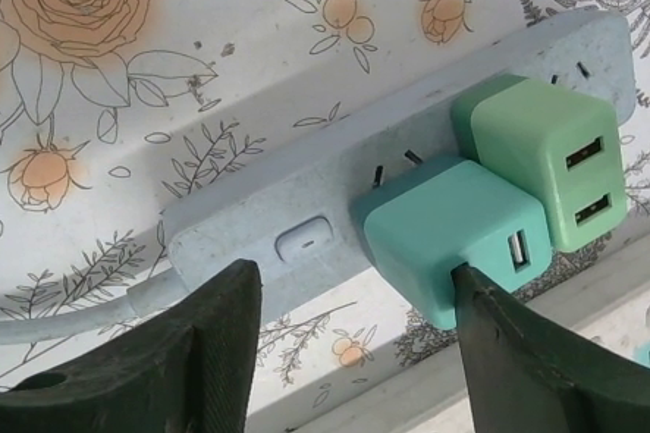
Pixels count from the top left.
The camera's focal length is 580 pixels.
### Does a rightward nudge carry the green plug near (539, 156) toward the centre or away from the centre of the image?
Away from the centre

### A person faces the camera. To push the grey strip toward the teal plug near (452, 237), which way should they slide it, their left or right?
Left

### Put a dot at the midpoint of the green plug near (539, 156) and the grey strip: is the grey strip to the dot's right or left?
Left

